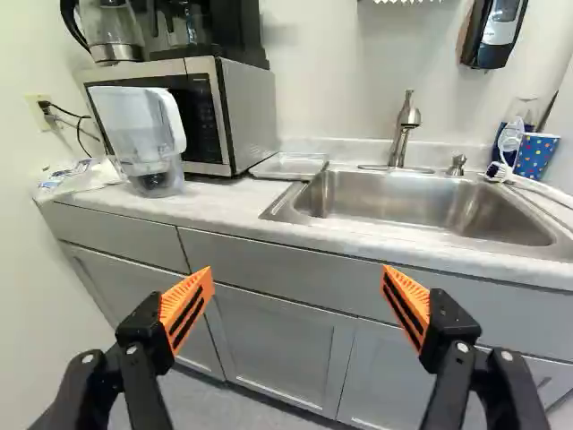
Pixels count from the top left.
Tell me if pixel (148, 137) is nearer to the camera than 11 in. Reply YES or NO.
NO.
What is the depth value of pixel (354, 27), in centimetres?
Close to 69.6 cm.
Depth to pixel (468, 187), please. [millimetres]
About 669 mm from the camera.
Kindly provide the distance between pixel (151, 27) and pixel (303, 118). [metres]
My estimate is 0.542 m.
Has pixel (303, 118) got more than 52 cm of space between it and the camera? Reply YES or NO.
YES.
